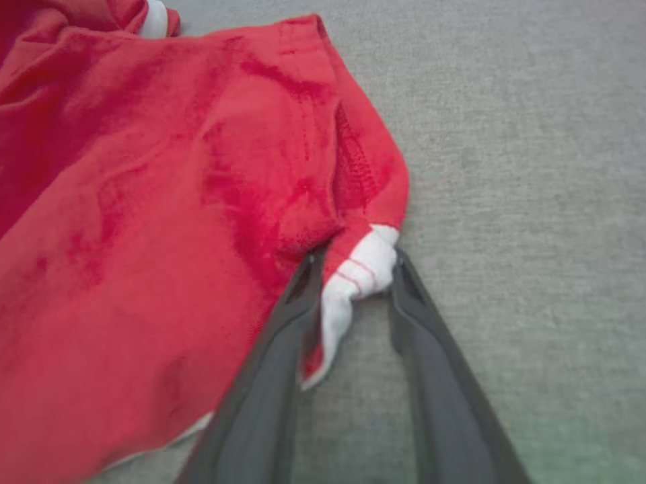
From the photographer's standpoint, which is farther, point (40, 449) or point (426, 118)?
point (426, 118)

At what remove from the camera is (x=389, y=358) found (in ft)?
0.274

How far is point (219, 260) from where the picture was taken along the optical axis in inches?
3.76

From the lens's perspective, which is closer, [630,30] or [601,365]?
[601,365]

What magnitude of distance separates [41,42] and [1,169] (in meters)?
0.049

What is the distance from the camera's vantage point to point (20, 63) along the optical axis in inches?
4.70

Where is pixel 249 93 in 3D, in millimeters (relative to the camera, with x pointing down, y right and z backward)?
(-56, -27, -127)

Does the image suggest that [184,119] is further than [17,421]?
Yes

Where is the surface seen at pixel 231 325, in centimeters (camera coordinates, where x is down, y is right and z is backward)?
(2.1, -2.3, -8.7)

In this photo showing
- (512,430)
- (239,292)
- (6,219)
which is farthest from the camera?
(6,219)

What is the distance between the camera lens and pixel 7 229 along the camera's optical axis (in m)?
0.116

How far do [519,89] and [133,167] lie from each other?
5.73 inches

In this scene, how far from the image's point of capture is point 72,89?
0.128 meters

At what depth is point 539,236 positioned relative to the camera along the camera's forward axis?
8.7 centimetres

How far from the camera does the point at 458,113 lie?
117 millimetres

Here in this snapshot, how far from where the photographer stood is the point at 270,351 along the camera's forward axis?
7.0 centimetres

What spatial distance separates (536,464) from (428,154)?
9.1 centimetres

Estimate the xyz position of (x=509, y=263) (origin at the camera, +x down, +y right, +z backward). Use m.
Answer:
(0.006, 0.051, -0.086)

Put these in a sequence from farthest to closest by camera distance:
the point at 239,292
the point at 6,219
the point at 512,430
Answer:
the point at 6,219 > the point at 239,292 > the point at 512,430

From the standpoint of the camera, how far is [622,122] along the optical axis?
9.9 cm

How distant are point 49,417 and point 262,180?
0.083 m

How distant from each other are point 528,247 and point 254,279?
0.076 meters

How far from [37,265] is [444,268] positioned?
0.122 meters
